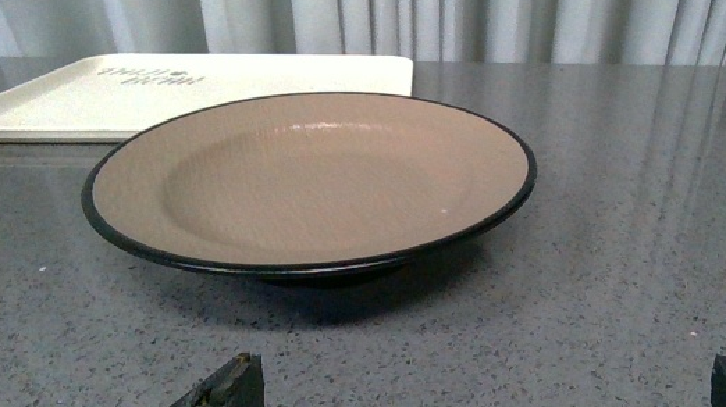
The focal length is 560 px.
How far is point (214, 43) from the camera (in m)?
0.696
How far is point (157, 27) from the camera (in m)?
0.698
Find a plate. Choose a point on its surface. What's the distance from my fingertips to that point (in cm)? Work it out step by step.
Where the fingertips would meet: pixel (472, 371), depth ~ 10.0 cm
Plate: pixel (319, 185), depth ~ 32.9 cm
Forward = object depth - fingertip depth = 32.9 - 10.0 = 22.9 cm
Right of the fingertips ~ -7.3 cm
Down from the fingertips ~ -5.9 cm
Distance = sqrt(forward**2 + right**2 + down**2) = sqrt(22.9**2 + (-7.3)**2 + (-5.9)**2) = 24.7 cm
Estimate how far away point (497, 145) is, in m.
0.317
